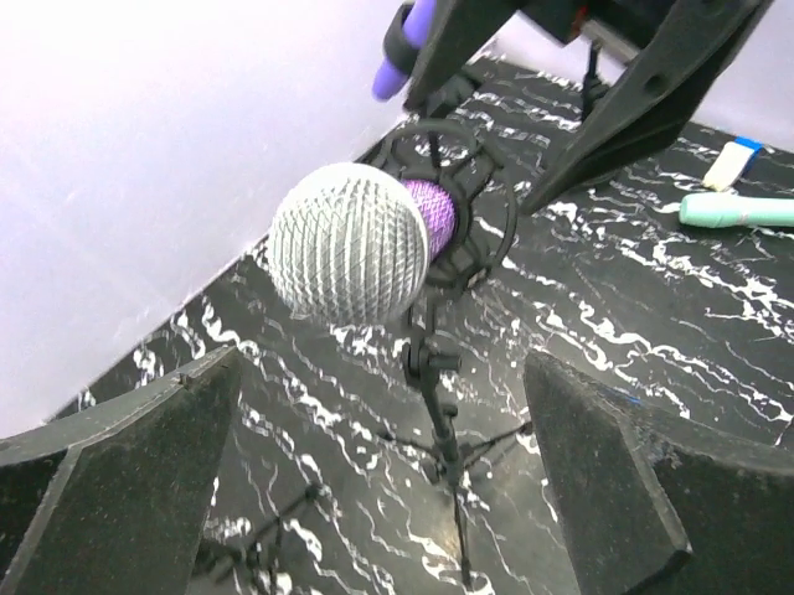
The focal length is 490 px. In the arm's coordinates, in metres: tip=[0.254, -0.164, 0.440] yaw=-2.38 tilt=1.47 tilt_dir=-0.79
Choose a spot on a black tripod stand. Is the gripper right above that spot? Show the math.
Black tripod stand: at (211, 550)
Going straight down, the gripper lands at: (461, 548)
Error right in the picture ≈ -0.193 m
Error up in the picture ≈ -0.018 m
Picture right, in the arm's axes = (cos(yaw), sin(yaw)) = (cos(-2.38), sin(-2.38)) = (-0.724, -0.690)
Picture up, in the arm's axes = (-sin(yaw), cos(yaw)) = (0.690, -0.724)
Move = error right × picture right + error up × picture up = -0.193 × (-0.724, -0.690) + (-0.018) × (0.690, -0.724) = (0.127, 0.146) m
Target = tip + move = (0.254, -0.164) + (0.127, 0.146) = (0.381, -0.018) m
Distance to move = √(0.127² + 0.146²) = 0.194 m
Lined up (within 0.02 m)? 0.194 ≥ 0.02, so no
